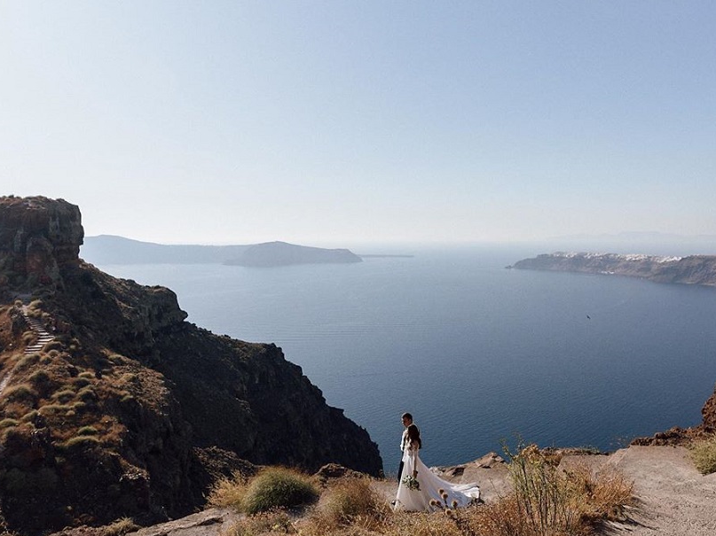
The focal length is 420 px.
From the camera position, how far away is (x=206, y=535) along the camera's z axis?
10142 mm

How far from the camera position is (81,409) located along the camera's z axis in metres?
23.0

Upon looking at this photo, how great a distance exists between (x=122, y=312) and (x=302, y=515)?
41.9m

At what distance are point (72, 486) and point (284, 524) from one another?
1476 centimetres

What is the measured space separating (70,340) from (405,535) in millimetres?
32637

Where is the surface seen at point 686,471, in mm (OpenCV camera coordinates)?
(8414, 5236, 10716)

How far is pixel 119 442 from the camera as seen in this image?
2163 centimetres

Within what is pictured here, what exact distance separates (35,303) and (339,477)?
108 ft

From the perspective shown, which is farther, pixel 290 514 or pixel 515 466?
pixel 290 514

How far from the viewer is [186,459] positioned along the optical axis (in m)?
28.1

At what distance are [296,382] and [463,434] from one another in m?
29.6

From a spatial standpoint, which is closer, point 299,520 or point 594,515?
point 594,515

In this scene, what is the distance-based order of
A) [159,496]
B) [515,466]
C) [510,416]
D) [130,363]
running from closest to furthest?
[515,466], [159,496], [130,363], [510,416]

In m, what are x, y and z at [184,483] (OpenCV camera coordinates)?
(-10.62, 13.19, 26.02)

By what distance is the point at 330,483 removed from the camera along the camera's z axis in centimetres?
1283

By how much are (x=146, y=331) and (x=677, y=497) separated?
46.8 m

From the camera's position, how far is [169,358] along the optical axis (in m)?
49.2

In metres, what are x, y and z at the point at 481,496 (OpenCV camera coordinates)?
(2.96, 5.50, 10.11)

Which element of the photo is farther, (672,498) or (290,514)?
(290,514)

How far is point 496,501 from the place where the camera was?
9133 mm

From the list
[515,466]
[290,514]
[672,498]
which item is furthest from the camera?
[290,514]

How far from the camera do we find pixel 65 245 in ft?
143

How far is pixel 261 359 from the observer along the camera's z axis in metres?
59.7
